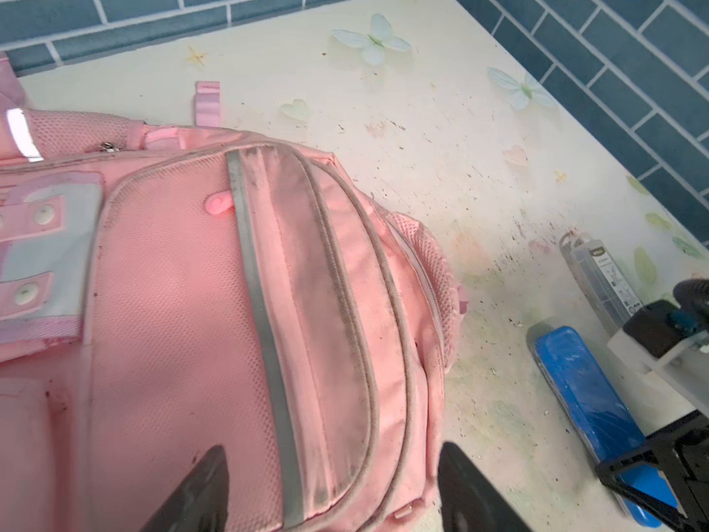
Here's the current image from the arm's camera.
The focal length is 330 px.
Q: need to line the fingers up with the bag @ <162, 289>, which way, left or right? Answer in JSON.
A: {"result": "left"}
